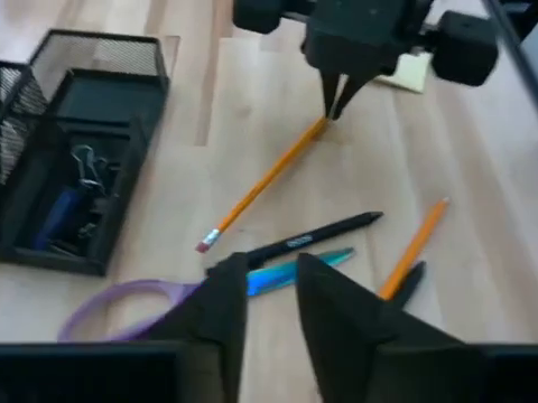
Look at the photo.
If your eyes travel down the frame, which of the thin orange pencil near (266, 180) or the purple-handled scissors near (120, 314) is the final one they meet?
=> The purple-handled scissors.
In pixel coordinates, is x of the blue pen near (271, 277) minus x of the purple-handled scissors near (120, 314) negative or positive?
=> Positive.
Cropping in from just one edge, from which edge, bottom or top, would the purple-handled scissors near (120, 314) survive longer than the black pen near (314, 234)?
=> Top.
From the camera's view, the space between the thin orange pencil near (266, 180) and the purple-handled scissors near (120, 314) lies on which side of the purple-handled scissors near (120, 314), right or left?
=> Right.
